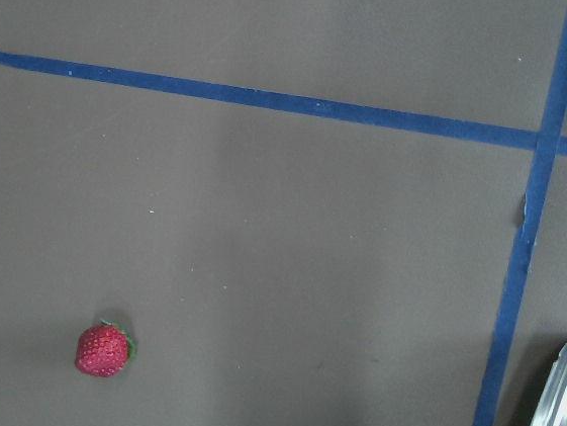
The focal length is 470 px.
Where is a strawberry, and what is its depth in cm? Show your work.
Pixel: (105, 347)
Edge pixels: (83, 334), (122, 367)
Apparent span = √((122 − 83)² + (367 − 334)²) = 51 px
Real span ≈ 3.1 cm
Distance from the camera = focal length × real span / apparent span = 470 × 3.1 / 51 = 28.6 cm
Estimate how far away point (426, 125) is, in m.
0.258
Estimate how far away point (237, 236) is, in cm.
28.5
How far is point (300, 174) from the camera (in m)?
0.275
